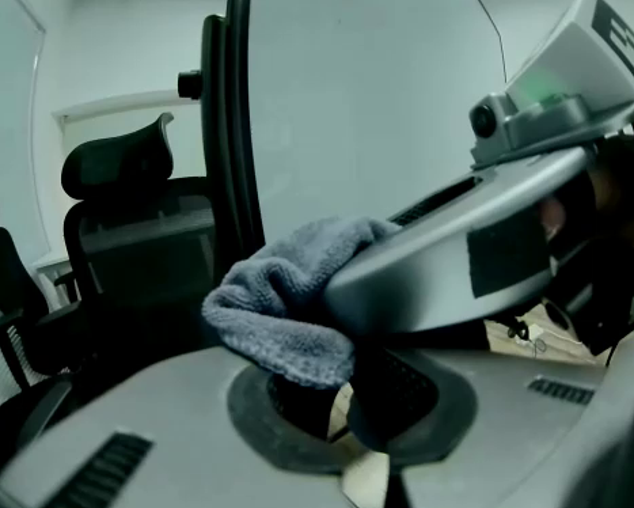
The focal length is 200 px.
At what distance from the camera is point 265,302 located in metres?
0.08

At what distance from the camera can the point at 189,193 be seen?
37.1cm

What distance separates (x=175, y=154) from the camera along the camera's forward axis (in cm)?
148.8

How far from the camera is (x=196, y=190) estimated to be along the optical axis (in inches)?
14.67

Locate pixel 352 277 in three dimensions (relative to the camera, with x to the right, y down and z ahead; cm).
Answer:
(1.2, 0.8, 6.9)

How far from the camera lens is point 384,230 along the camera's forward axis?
81 mm

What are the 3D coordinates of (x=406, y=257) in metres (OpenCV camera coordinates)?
(0.027, 0.002, 0.059)

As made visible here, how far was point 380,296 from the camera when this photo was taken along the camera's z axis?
67 mm

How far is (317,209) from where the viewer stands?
0.714 feet

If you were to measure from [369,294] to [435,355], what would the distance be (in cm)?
3.9

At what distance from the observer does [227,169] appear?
0.15 metres

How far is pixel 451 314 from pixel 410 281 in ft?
0.06

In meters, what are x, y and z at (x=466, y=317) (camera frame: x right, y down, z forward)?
(0.050, 0.023, 0.059)

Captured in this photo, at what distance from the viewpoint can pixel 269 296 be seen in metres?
0.08
